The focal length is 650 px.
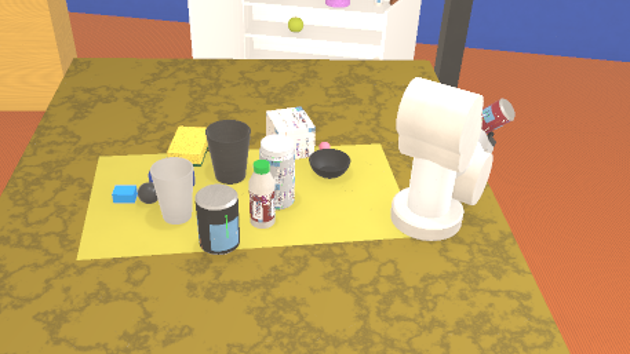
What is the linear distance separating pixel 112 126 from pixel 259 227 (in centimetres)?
51.4

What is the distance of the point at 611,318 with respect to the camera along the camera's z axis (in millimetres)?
2265

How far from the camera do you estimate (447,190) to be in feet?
3.91

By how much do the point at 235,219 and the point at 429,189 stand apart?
0.36 m

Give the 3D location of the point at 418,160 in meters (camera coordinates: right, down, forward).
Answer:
(0.187, -0.030, 1.172)

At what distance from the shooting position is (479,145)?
129.5 cm

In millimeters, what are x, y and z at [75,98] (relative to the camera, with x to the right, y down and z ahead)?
(-590, -193, 1624)

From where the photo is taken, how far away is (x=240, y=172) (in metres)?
1.34

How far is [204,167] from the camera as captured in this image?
4.579 feet

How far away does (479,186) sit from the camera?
1243 mm

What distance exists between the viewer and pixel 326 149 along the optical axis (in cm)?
140.7

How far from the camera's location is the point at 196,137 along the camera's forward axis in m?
1.43

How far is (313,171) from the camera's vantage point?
4.584 feet

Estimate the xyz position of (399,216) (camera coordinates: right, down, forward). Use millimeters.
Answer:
(160, 76, 1225)

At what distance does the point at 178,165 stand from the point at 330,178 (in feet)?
1.04
